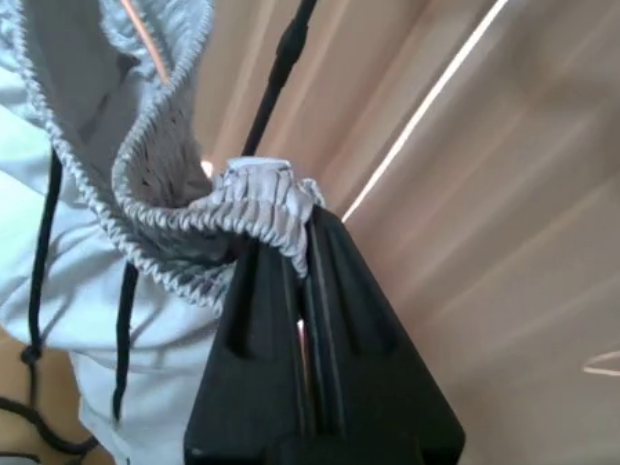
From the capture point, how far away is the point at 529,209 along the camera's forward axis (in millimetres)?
736

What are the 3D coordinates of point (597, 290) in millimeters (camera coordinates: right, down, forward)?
(448, 91, 747)

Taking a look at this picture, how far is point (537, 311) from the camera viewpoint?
83.5 centimetres

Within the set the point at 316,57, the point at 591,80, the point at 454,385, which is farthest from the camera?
the point at 454,385

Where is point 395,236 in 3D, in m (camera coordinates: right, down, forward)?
(0.171, 0.009, 0.933)

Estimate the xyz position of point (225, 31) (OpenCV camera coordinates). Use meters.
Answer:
(-0.173, -0.413, 0.902)

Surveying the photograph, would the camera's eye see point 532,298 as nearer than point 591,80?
No

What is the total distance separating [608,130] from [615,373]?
440 mm

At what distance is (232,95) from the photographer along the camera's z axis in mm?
1024

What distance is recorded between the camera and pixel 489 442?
3.702 ft

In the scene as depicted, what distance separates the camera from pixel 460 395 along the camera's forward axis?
1.09 metres

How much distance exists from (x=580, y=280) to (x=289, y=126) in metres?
0.59

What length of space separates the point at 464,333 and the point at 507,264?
0.724 ft

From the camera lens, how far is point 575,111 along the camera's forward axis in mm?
621

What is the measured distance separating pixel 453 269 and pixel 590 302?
0.724 feet

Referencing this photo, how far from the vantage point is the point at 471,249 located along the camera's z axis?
84.1cm

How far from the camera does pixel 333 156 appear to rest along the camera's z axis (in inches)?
35.94

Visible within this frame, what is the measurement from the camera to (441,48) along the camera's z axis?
0.67 meters

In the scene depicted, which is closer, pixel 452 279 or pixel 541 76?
pixel 541 76

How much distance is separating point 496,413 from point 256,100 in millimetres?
892

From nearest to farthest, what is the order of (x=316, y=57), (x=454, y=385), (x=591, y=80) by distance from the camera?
1. (x=591, y=80)
2. (x=316, y=57)
3. (x=454, y=385)

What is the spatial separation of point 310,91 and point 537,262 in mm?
498
